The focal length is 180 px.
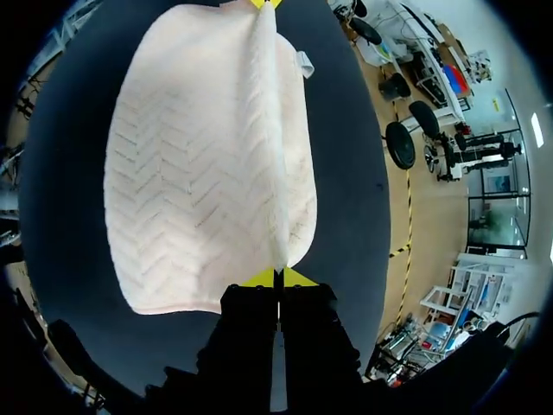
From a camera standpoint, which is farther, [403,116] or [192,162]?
[403,116]

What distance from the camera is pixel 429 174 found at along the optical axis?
1.534m

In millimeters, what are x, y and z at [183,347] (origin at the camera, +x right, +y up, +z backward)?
(-120, -175, -149)

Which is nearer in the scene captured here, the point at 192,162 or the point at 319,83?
the point at 192,162

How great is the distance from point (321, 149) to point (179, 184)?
0.534 ft

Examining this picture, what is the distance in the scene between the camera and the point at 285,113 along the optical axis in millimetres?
179

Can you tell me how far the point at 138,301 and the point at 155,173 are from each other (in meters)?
0.115

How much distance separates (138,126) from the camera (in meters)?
0.110

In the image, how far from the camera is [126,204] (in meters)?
0.108

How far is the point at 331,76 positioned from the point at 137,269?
338 millimetres

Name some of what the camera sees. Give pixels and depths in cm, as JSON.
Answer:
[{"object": "towel", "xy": [207, 173], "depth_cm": 14.0}]

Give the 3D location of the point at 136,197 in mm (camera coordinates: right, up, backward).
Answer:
(-117, 7, -113)

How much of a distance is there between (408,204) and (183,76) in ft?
5.709

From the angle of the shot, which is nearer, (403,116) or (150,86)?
(150,86)

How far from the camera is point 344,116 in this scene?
0.225m

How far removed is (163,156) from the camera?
0.403 ft

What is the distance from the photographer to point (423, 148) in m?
1.528

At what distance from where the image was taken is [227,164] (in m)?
0.146
